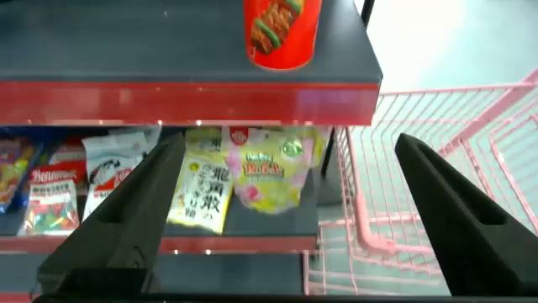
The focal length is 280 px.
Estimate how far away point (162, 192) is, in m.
0.100
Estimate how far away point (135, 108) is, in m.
0.253
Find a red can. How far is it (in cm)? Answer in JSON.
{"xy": [281, 20], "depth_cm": 20.8}
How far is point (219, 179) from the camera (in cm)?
62.8
